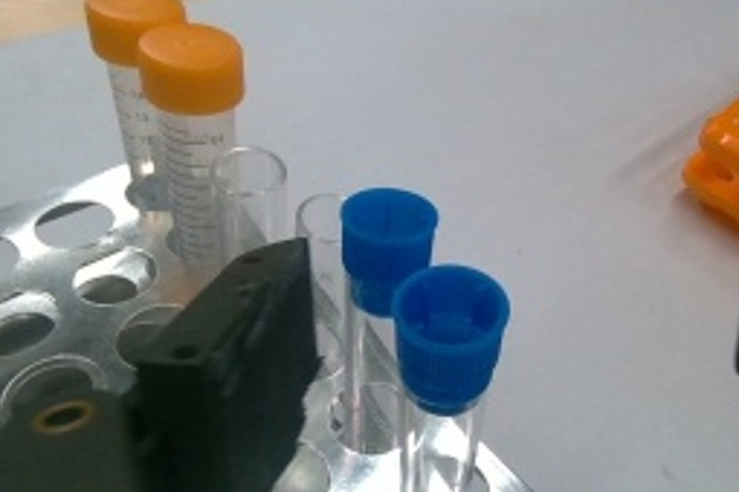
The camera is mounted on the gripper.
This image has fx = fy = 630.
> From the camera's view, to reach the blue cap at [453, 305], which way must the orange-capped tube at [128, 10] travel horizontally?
right
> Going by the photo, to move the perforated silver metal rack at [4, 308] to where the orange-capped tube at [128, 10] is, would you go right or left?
right
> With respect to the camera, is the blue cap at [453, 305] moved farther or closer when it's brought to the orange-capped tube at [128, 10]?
farther
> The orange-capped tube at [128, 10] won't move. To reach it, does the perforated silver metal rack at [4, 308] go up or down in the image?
up
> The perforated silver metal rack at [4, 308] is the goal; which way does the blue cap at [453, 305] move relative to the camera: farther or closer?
farther
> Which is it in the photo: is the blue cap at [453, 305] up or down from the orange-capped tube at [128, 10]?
down
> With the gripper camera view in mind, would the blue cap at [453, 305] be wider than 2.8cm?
no
